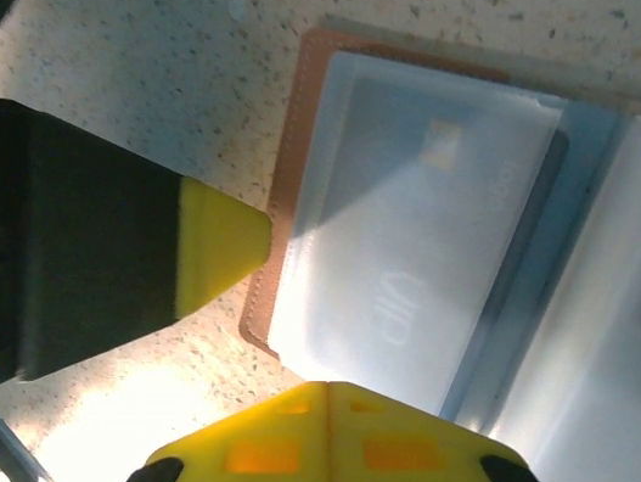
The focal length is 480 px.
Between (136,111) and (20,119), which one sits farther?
(136,111)

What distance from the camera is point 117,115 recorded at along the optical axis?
0.197 meters

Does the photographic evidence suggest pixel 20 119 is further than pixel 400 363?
No

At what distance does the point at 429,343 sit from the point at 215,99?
0.355 ft

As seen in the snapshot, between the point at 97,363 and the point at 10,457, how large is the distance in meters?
0.152

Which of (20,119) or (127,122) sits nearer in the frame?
(20,119)

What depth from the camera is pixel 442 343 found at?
121mm

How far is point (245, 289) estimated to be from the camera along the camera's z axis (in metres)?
0.173

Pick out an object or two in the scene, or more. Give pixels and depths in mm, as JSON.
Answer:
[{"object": "holder", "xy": [297, 164], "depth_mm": 142}]

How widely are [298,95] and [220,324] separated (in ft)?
0.300

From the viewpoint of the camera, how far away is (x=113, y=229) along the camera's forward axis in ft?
0.349

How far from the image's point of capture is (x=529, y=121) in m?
0.100

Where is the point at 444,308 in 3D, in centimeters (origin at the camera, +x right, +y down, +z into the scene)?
(3.1, 1.7, 11.9)

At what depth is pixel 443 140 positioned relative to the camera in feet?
0.367

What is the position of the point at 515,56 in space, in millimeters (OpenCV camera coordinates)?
(46, -44, 111)

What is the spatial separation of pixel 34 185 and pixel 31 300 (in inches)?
0.96

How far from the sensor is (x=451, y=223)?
0.114 meters

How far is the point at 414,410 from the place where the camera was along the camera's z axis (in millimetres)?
77
